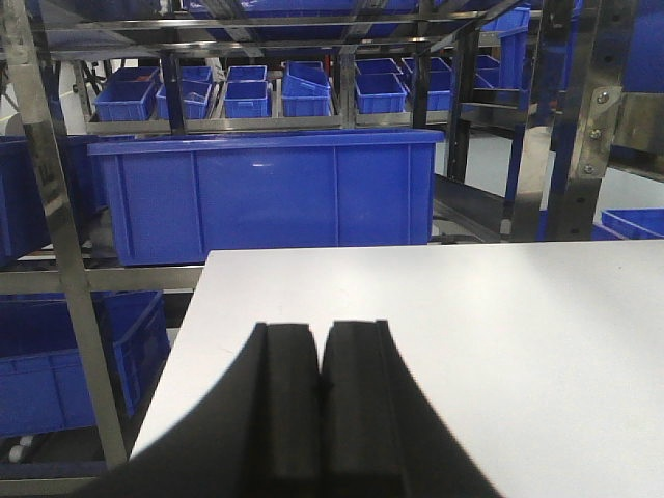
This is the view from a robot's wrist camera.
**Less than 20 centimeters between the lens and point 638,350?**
no

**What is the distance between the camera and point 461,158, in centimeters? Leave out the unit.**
139.8

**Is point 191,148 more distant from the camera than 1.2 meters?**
no

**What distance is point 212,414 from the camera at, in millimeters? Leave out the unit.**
81

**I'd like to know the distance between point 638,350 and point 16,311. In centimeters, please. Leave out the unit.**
133.2

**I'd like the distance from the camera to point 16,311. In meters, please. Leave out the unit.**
1.286

